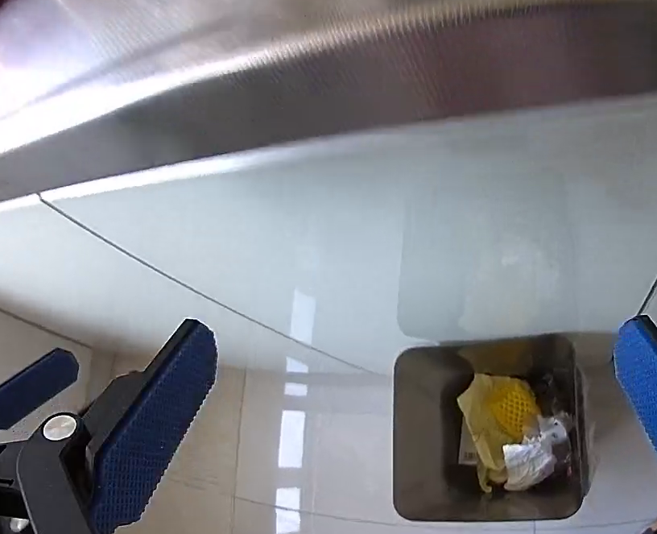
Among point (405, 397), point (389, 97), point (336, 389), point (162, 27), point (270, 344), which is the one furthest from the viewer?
point (336, 389)

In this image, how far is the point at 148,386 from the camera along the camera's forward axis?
9.1 centimetres

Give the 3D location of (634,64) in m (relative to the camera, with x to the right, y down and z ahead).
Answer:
(0.072, -0.047, 0.094)

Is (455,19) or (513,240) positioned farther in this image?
(513,240)

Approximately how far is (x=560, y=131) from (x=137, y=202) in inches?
8.67

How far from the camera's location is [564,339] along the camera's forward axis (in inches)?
18.55

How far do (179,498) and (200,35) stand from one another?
1.119 m

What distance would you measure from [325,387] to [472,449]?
376mm

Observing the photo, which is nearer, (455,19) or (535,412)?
(455,19)

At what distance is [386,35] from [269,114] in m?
0.044

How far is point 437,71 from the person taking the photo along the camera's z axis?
11.0 centimetres

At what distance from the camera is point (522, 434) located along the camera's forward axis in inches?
22.20

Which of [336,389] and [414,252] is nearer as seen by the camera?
[414,252]

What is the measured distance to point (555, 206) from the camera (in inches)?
8.50

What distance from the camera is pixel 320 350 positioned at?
0.659 metres

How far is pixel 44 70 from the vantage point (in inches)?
7.35

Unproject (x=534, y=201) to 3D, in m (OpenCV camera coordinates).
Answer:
(0.095, -0.029, 0.214)

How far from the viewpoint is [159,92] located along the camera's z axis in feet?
0.437

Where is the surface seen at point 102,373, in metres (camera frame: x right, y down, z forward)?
(-0.597, 0.294, 1.191)

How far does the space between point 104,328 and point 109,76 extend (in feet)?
2.462

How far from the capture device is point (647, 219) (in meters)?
0.219

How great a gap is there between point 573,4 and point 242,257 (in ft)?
0.897

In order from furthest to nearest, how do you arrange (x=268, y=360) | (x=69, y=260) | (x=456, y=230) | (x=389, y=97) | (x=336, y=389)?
1. (x=336, y=389)
2. (x=268, y=360)
3. (x=69, y=260)
4. (x=456, y=230)
5. (x=389, y=97)
